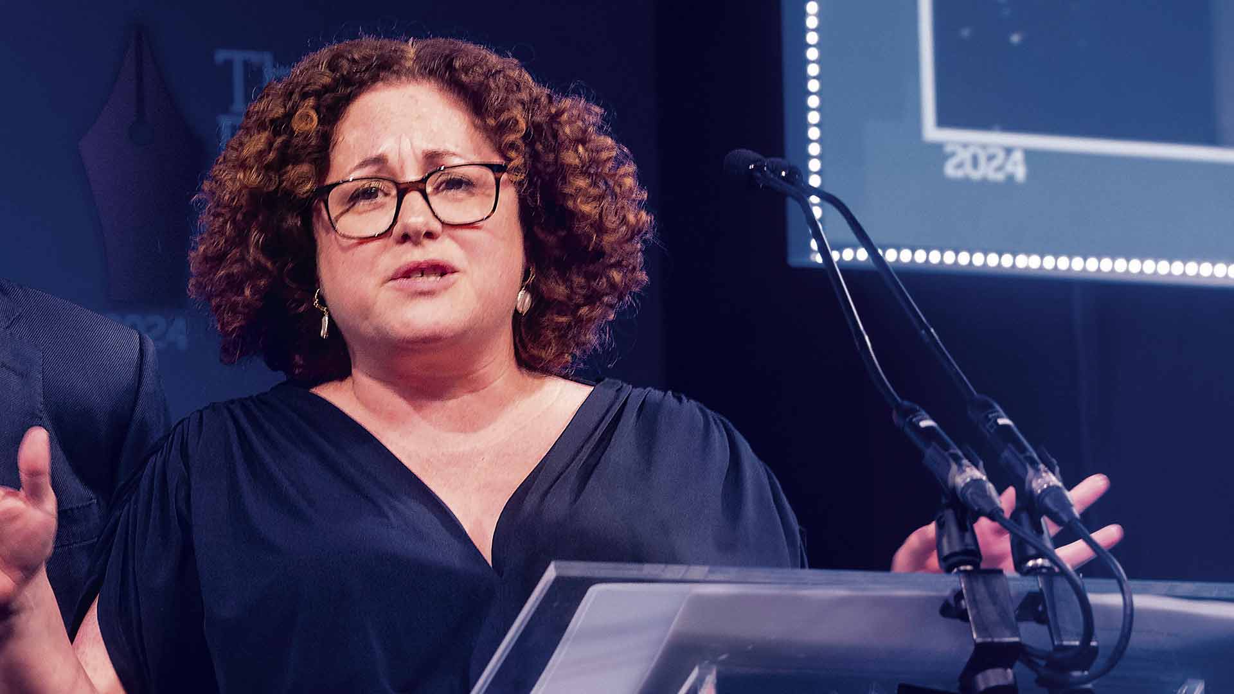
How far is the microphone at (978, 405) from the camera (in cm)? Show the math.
Opposite edges: (757, 153), (1046, 518)
Actual size across the line of sight ≈ 30.7 cm
Size in the image = √((1046 - 757)² + (518 - 153)²) = 466 px
Focal length ≈ 5170 px
Depth = focal length · actual size / size in the image = 5170 · 30.7 / 466 = 340.6 cm
